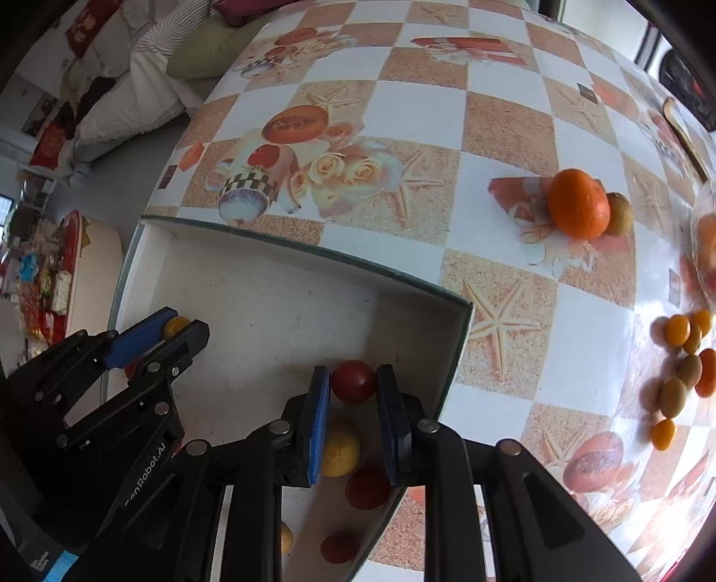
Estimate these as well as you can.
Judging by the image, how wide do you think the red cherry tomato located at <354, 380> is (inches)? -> 0.8 in
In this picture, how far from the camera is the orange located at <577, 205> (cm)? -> 9.1 cm
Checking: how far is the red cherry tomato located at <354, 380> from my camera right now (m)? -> 0.115 m
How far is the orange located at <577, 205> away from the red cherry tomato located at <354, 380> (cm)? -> 13.5 cm
